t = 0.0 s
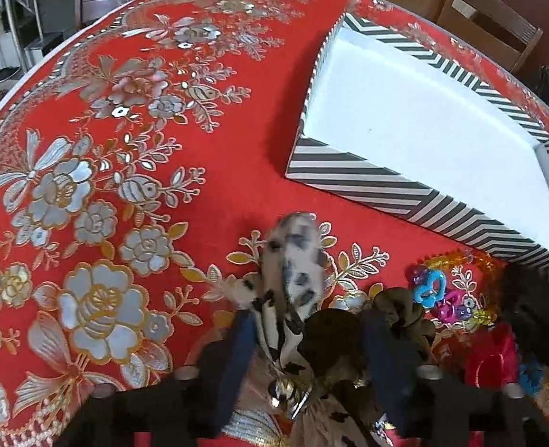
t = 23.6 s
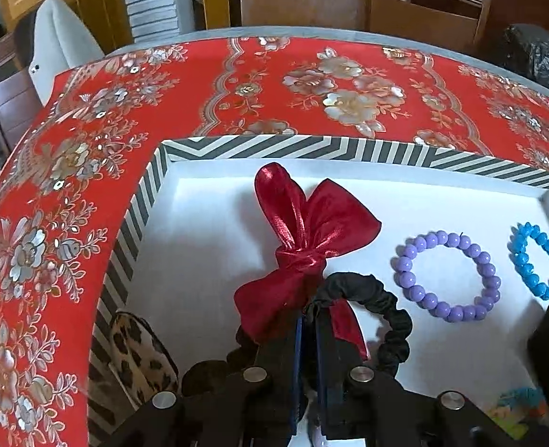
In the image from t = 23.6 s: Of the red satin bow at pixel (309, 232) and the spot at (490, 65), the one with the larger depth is the spot at (490, 65).
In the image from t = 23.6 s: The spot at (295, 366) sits 0.08m from the camera.
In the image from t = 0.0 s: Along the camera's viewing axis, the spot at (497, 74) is 0.40m out.
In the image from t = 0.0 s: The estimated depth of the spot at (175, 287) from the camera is 0.13m.
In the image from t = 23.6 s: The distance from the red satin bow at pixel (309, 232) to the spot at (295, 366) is 0.07m.
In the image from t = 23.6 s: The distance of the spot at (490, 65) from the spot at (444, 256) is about 0.48m.
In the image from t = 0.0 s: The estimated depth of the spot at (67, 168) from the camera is 0.16m.
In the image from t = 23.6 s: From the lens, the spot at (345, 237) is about 0.15m away.
